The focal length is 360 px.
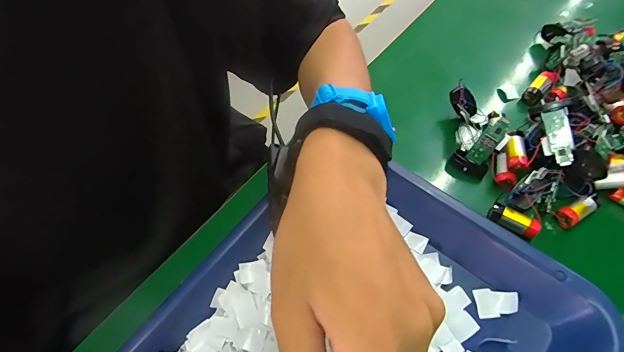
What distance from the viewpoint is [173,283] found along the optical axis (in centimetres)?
30.6

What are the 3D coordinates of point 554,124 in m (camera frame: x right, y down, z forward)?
(0.191, -0.040, 0.285)

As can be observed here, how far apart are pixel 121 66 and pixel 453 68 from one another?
0.335 metres

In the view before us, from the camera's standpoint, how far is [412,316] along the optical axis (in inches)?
5.74

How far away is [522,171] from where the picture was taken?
29.8 cm

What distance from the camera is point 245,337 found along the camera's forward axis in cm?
25.1

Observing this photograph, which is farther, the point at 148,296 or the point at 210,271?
the point at 148,296

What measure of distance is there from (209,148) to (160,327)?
0.462ft

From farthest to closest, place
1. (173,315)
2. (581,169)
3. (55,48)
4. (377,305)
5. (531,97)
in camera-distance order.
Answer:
(531,97) → (581,169) → (173,315) → (55,48) → (377,305)

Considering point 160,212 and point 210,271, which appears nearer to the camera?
point 210,271

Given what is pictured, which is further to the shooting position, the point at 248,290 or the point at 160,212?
the point at 160,212

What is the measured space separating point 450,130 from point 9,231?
376 millimetres

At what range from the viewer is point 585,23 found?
14.72 inches

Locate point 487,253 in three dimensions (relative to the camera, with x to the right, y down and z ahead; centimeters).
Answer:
(13.0, 5.7, 26.9)

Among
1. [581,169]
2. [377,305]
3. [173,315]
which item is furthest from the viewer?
[581,169]

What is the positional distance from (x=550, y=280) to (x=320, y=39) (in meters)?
0.260

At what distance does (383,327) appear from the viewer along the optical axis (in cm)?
13.7

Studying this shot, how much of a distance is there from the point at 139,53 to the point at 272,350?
0.691 ft

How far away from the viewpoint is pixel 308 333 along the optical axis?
0.151 m

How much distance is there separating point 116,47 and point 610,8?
56.3cm

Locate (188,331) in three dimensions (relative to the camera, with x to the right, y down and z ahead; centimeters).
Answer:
(-8.7, 10.9, 25.5)

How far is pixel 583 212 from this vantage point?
11.37 inches

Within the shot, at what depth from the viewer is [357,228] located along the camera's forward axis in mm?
166
